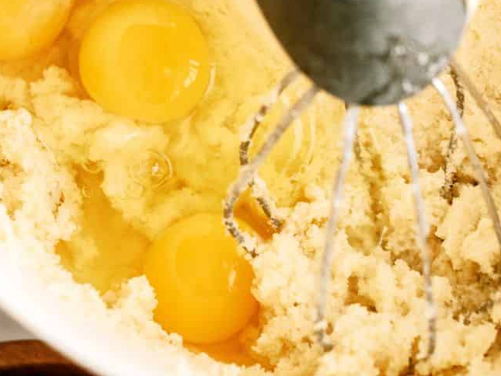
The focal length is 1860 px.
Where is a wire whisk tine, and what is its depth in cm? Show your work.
Position in the image: (421, 224)
Opposite edges: (404, 100), (432, 355)
Span in the image = √((432 - 404)² + (355 - 100)²) = 257 px
Real span ≈ 6.1 cm
Distance from the camera = focal length · real span / span in the image = 1860 · 6.1 / 257 = 44.1 cm
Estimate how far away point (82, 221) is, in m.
0.549
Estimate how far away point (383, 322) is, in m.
0.516
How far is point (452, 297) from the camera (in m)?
0.531
